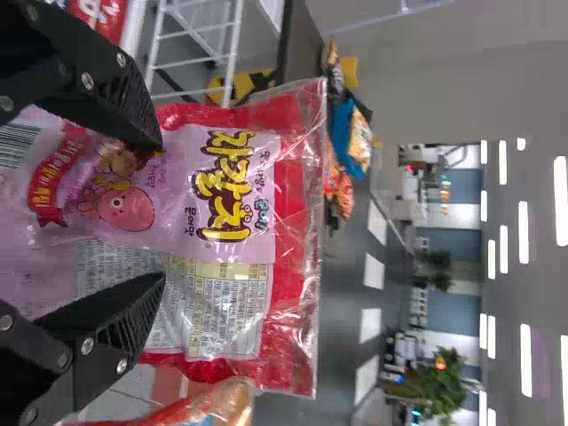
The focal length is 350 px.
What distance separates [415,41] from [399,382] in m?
7.391

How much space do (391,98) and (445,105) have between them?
0.259 meters

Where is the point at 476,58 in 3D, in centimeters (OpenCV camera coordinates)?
(72.1, -58.8, 132.8)

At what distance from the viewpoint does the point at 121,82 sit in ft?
0.443

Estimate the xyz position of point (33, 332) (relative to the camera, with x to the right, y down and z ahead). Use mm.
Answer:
(-71, 34, 97)

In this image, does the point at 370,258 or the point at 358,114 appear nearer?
the point at 358,114

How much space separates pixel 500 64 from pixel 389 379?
7.311 meters

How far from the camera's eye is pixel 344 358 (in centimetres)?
468.8

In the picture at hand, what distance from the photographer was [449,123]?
1.819 meters

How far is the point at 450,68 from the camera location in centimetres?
140.7

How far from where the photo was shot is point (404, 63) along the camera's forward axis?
1432mm

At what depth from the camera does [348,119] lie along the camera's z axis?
135.6 cm

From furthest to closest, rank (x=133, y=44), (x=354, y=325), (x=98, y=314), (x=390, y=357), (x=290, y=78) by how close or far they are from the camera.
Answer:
(x=390, y=357) → (x=354, y=325) → (x=290, y=78) → (x=133, y=44) → (x=98, y=314)

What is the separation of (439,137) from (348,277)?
10.342 feet

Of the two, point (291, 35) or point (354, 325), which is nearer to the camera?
point (291, 35)

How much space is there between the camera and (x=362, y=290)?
219.33 inches

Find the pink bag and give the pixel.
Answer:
(182, 200)

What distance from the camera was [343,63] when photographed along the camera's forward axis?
1526mm
